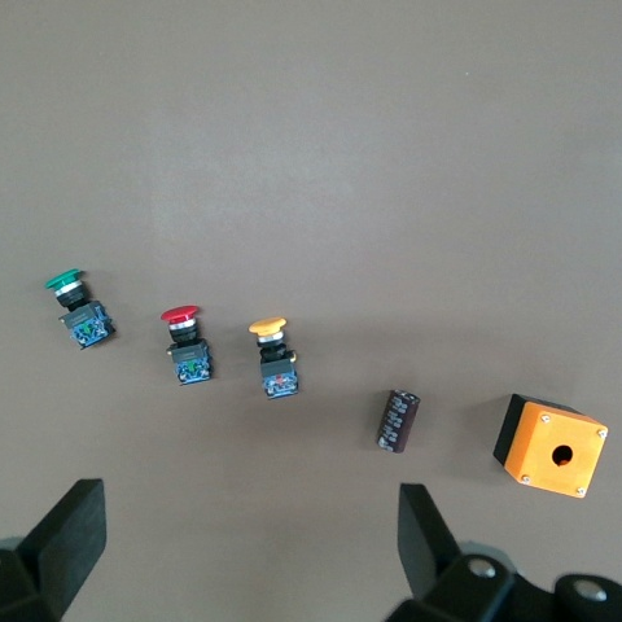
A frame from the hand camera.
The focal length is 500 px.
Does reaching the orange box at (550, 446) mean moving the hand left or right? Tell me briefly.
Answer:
Right!
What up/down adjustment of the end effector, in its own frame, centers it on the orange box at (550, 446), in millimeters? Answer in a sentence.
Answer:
It's 110 millimetres down.
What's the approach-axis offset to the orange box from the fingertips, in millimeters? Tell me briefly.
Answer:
317 millimetres.
